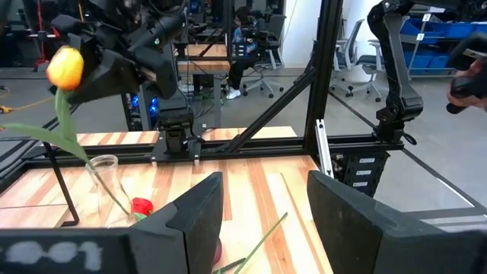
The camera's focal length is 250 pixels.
forward reach from the fingertips to the red tulip at pixel (141, 205) - 0.292 m
gripper aim correction toward the red tulip at pixel (141, 205) - left 0.206 m, down 0.219 m
